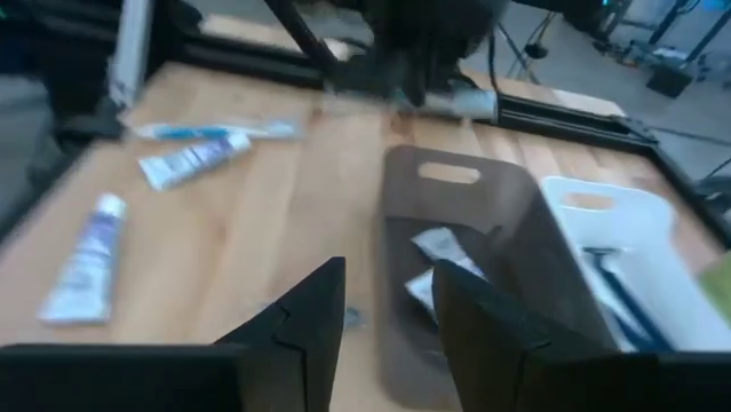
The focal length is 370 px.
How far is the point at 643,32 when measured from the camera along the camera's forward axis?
3967 millimetres

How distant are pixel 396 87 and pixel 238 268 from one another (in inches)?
7.33

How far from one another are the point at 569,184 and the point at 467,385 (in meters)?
0.315

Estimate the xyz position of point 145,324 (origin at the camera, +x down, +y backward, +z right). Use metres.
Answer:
(0.081, -0.249, -0.150)

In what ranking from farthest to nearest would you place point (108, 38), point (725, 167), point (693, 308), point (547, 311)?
point (725, 167)
point (108, 38)
point (693, 308)
point (547, 311)

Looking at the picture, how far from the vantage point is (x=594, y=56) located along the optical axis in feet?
12.395

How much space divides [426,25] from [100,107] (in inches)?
13.56

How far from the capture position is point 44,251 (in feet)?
0.880

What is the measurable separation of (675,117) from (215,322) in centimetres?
398.6

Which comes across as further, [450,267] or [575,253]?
[575,253]

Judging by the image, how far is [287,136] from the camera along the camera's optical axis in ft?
1.398

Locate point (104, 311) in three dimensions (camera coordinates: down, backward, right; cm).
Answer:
(7.1, -24.5, -17.6)

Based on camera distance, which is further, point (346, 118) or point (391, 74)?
point (346, 118)

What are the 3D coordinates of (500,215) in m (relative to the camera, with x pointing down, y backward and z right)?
(0.009, -0.360, 0.131)

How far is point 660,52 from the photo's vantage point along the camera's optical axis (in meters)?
3.832

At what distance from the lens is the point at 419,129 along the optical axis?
497 millimetres

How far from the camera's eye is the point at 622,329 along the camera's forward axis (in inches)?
12.77

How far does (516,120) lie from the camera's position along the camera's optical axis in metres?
0.545

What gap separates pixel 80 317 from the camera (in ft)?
0.782

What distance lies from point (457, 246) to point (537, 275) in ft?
0.223

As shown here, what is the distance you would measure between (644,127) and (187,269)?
707 mm

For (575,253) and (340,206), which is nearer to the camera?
(575,253)

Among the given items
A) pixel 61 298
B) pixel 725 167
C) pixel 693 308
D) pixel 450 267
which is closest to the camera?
pixel 450 267
